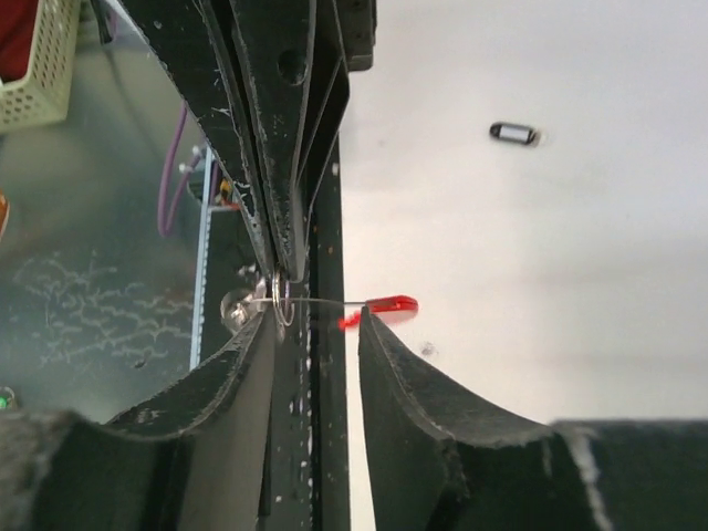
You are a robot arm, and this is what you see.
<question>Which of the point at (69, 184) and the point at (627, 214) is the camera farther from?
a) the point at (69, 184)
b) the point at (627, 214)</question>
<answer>a</answer>
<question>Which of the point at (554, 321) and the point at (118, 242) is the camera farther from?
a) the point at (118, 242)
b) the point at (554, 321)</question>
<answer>a</answer>
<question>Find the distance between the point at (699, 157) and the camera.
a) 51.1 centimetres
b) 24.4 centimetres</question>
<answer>a</answer>
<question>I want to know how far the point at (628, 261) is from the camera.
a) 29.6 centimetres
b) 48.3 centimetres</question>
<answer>b</answer>
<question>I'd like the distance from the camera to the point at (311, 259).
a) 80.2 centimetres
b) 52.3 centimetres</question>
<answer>b</answer>
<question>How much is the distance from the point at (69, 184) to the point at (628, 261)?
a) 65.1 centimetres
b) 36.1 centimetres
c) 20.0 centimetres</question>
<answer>a</answer>
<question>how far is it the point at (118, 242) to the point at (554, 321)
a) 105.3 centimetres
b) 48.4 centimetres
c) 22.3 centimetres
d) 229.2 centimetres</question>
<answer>b</answer>
